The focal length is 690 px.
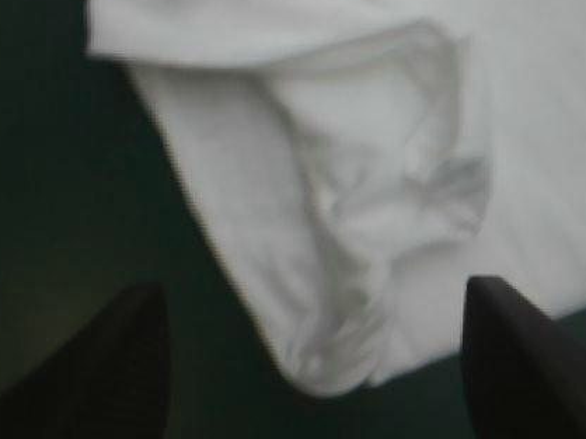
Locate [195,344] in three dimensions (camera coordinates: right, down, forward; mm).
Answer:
(-33, 42, 242)

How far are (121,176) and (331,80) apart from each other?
0.079 meters

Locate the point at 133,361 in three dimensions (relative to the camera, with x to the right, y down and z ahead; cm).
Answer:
(-2.2, 2.0, 10.2)

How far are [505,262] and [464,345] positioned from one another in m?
0.125

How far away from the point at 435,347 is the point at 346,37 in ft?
0.358

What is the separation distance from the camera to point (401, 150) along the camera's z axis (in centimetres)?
23.4

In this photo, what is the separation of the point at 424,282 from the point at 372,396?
0.137 feet

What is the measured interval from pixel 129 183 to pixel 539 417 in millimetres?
177

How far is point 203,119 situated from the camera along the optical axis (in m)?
0.236

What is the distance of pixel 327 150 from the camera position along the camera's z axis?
0.235 metres

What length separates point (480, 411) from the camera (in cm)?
11.2

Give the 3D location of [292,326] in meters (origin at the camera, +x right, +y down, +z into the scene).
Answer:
(0.000, 0.036, 0.241)

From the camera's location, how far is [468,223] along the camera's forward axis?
0.235 metres

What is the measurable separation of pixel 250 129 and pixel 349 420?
104 mm

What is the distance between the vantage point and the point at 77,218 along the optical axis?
0.240 metres

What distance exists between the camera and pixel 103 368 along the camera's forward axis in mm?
91

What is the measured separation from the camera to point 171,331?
242 mm

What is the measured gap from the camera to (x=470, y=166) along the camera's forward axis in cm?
23.3
